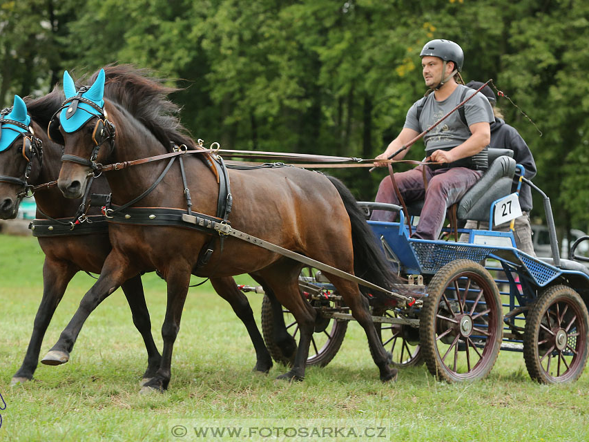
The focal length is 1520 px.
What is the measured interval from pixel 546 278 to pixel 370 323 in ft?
6.20

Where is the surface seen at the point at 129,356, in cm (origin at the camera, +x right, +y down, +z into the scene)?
(-159, 130, 1465)

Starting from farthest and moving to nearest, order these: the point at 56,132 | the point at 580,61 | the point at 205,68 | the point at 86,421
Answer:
1. the point at 205,68
2. the point at 580,61
3. the point at 56,132
4. the point at 86,421

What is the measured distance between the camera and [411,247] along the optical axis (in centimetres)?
1278

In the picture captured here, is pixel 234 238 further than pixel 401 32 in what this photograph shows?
No

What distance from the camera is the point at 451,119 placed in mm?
13569

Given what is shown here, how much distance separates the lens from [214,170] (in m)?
11.2

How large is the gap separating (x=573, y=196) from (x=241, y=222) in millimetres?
26067

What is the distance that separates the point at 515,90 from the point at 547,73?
5.86ft

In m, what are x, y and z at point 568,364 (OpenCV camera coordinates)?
(2.85, 1.49, 15.84)

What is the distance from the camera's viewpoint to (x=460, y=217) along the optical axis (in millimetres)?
13351

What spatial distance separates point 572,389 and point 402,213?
222cm

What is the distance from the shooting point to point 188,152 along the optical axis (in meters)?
10.9

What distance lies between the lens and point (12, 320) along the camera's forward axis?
1887 cm

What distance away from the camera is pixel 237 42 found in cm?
3761

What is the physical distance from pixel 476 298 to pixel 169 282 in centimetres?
400

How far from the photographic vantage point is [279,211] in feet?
39.2

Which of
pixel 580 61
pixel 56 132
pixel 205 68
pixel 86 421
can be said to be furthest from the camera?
pixel 205 68

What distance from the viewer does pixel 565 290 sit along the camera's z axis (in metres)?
14.0

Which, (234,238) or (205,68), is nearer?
(234,238)

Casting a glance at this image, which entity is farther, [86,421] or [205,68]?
[205,68]

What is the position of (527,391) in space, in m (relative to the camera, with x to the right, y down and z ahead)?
(1.91, 1.40, 12.55)

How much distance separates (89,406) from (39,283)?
23.3 metres
